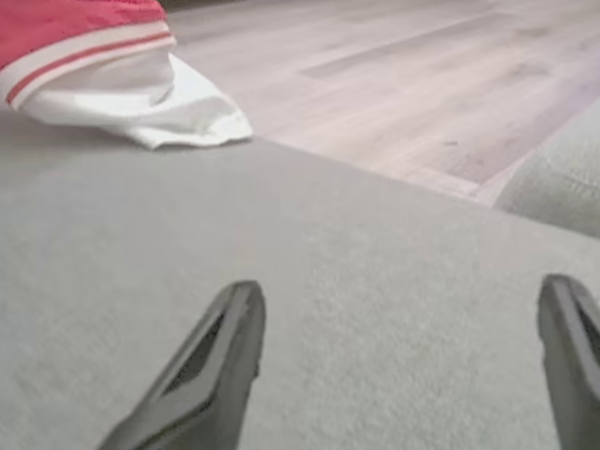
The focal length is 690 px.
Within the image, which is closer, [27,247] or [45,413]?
[45,413]

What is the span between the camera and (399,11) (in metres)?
2.560

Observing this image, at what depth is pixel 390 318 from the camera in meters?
0.230

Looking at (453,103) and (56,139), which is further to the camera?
(453,103)

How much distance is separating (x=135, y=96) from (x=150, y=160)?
0.042 meters

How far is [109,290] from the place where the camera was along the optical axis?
0.818 feet

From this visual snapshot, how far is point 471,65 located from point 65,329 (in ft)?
6.048

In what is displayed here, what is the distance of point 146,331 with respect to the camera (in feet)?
0.744

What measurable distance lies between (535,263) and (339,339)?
0.349ft

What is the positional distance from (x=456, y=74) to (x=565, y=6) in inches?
48.61

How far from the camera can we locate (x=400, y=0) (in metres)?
2.760

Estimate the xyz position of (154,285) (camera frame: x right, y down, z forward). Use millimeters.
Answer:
(-51, 22, 252)

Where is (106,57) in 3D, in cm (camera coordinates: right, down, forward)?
(-9.9, -8.6, 37.2)

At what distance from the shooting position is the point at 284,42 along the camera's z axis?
2114 mm

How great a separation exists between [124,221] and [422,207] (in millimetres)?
138

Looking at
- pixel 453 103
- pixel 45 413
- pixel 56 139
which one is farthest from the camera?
pixel 453 103

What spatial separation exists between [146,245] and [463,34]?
2.164 meters

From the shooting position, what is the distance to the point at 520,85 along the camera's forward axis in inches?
69.94

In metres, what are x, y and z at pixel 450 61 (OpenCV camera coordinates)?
(0.439, -0.476, 1.967)

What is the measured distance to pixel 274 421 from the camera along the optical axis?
0.188 m

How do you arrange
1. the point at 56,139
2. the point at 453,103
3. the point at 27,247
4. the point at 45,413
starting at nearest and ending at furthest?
the point at 45,413 → the point at 27,247 → the point at 56,139 → the point at 453,103

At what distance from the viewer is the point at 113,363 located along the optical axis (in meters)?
0.213
